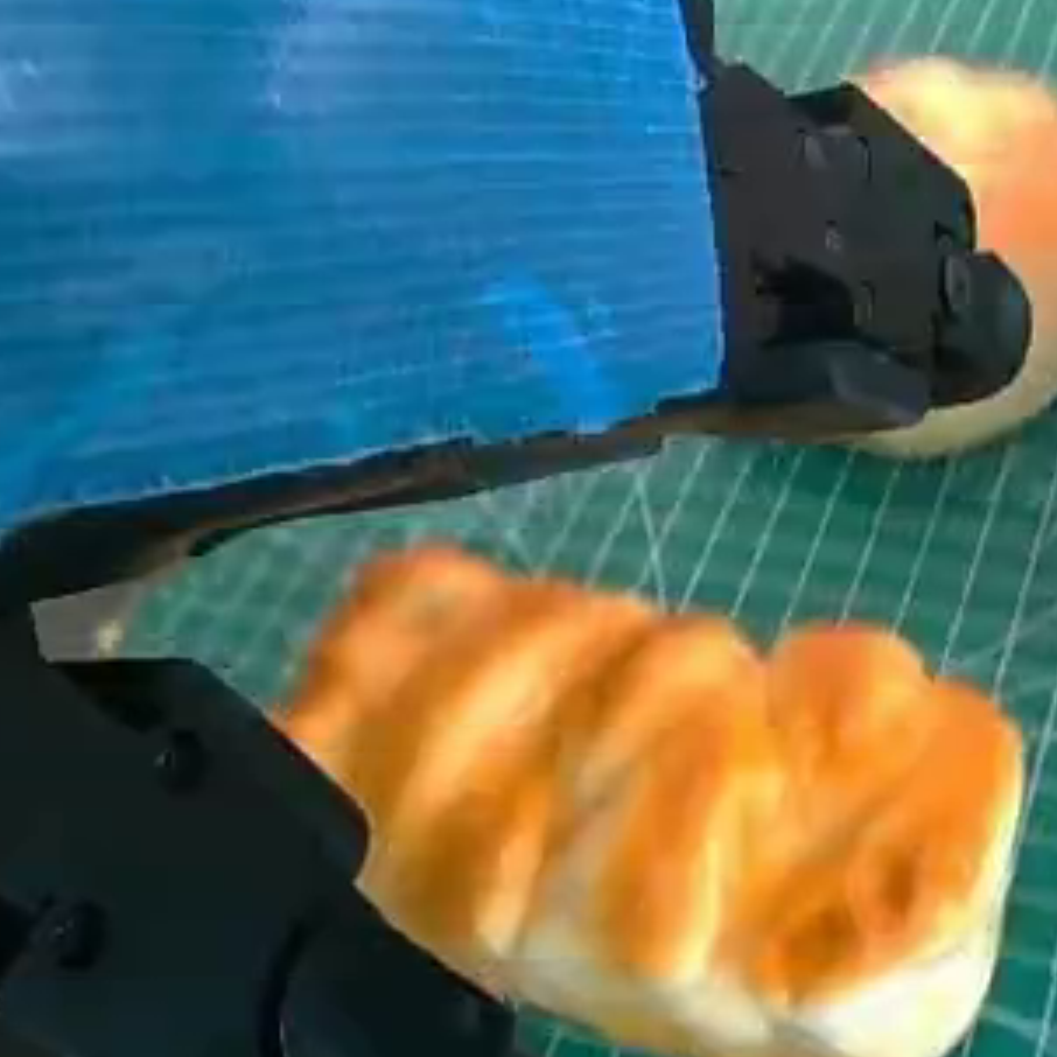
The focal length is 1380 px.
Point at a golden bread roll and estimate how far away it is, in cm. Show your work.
Position in the image: (701, 848)
Edges: (601, 1032), (680, 616)
Apparent span = √((680 − 601)² + (1032 − 616)²) = 423 px
True span ≈ 5.6 cm
Distance from the camera = focal length × true span ÷ apparent span = 1380 × 5.6 ÷ 423 = 18.3 cm
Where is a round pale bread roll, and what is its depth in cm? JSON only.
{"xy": [1002, 131], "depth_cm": 24.1}
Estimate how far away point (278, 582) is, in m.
0.263
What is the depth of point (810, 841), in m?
0.169
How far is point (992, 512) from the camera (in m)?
0.247
